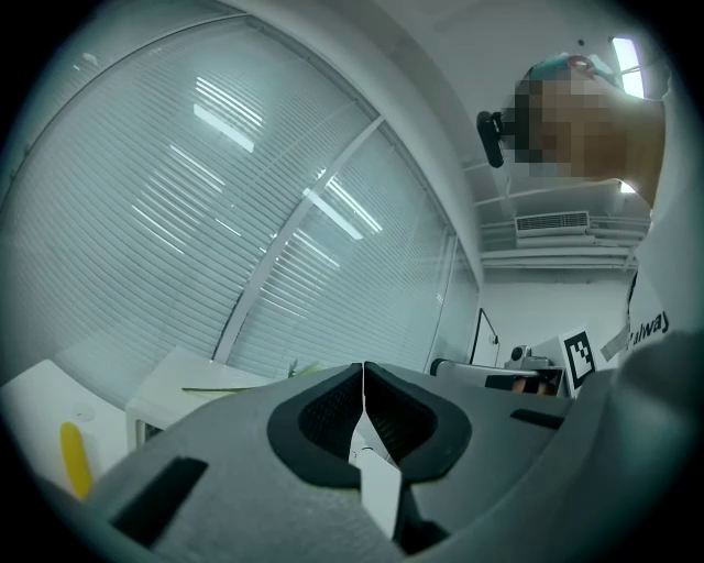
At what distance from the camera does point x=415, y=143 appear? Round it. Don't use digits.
ninety-three centimetres
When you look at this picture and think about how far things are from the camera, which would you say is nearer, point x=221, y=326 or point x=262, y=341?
point x=221, y=326
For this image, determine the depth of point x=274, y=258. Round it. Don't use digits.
forty-five centimetres
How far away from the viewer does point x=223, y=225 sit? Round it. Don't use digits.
thirty-six centimetres
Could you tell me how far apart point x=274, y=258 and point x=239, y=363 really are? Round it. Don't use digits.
thirty-one centimetres
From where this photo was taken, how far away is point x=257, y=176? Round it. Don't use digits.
forty-one centimetres
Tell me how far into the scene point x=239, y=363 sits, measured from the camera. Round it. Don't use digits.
thirty-eight centimetres
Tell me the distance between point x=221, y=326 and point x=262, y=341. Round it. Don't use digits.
twelve centimetres
